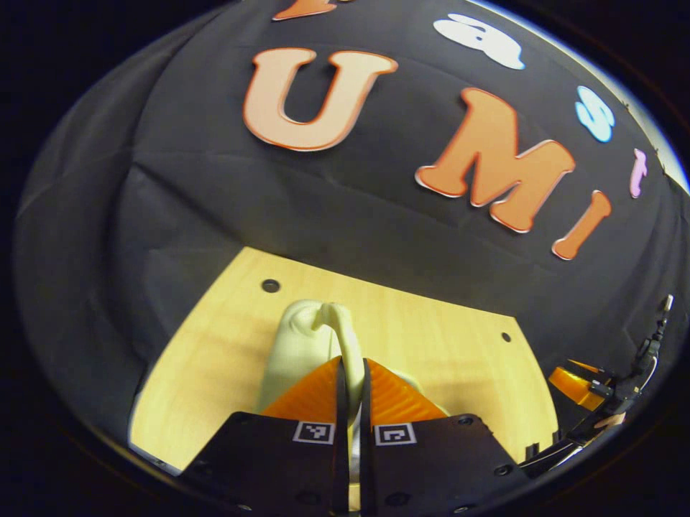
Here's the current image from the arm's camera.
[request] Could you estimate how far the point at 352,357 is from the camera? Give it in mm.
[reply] 124 mm
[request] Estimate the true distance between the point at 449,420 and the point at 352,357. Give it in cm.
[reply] 7.3 cm
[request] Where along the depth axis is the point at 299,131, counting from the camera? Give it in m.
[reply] 0.401 m
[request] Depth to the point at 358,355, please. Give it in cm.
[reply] 12.6 cm
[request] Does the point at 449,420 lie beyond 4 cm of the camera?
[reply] yes
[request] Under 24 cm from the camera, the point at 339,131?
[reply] no
